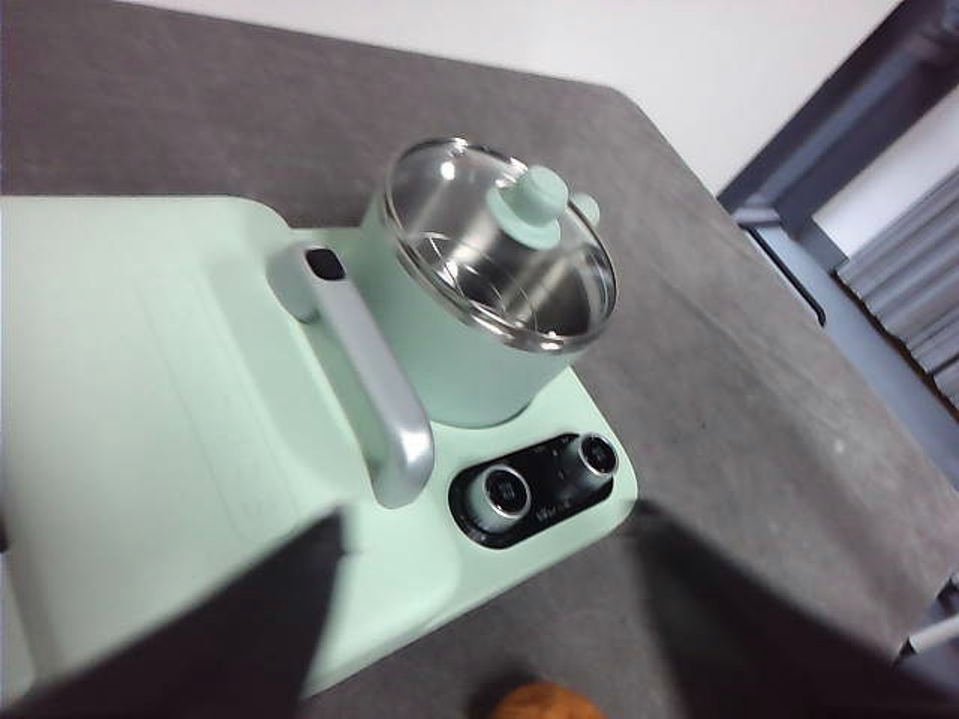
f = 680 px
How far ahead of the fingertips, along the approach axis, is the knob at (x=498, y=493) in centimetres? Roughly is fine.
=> 22 centimeters
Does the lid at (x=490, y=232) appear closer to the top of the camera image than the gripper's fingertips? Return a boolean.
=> true
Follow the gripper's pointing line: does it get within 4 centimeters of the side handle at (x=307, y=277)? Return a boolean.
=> false
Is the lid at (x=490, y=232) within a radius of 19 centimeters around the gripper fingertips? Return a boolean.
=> false
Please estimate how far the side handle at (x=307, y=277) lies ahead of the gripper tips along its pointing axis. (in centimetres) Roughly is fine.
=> 22 centimeters
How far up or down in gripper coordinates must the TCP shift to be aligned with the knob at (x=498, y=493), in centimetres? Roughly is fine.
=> 13 centimeters down
